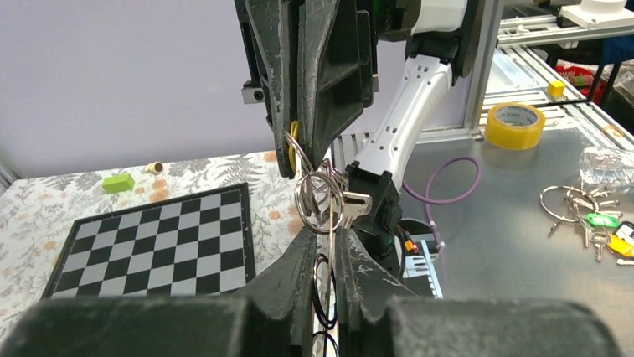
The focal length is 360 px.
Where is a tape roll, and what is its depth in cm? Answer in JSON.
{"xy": [515, 119], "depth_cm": 74.7}
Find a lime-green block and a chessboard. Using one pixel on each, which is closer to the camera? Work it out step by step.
Lime-green block: pixel (118, 183), depth ≈ 72.4 cm
Chessboard: pixel (170, 247), depth ≈ 57.5 cm
Depths: 57.5 < 72.4
Closer: chessboard
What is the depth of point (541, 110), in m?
0.810
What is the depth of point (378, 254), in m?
0.514
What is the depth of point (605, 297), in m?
0.467
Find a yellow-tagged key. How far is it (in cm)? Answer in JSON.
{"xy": [619, 245], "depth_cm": 51.4}
